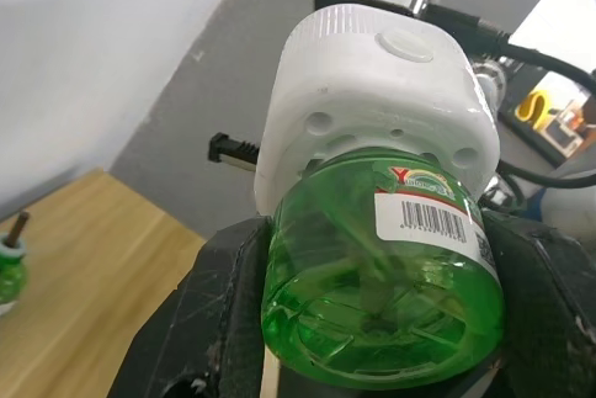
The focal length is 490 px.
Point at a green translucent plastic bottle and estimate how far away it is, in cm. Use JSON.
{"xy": [382, 295], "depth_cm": 7.7}
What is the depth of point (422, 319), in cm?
8.1
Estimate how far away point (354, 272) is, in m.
0.075
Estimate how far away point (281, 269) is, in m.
0.079
